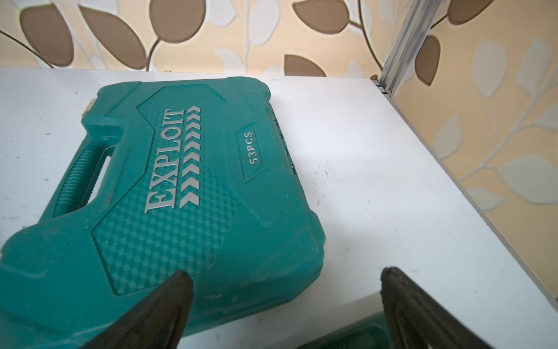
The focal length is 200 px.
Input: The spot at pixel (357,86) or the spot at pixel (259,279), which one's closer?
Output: The closer one is the spot at pixel (259,279).
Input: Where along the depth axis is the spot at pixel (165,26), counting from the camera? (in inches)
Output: The depth is 13.6 inches.
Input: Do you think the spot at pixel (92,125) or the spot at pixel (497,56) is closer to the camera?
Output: The spot at pixel (92,125) is closer to the camera.
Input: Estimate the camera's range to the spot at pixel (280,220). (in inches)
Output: Maybe 5.3 inches.
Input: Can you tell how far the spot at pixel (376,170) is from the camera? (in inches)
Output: I'd say 10.2 inches.
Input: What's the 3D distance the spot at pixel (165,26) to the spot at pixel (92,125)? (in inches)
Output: That's roughly 10.1 inches.
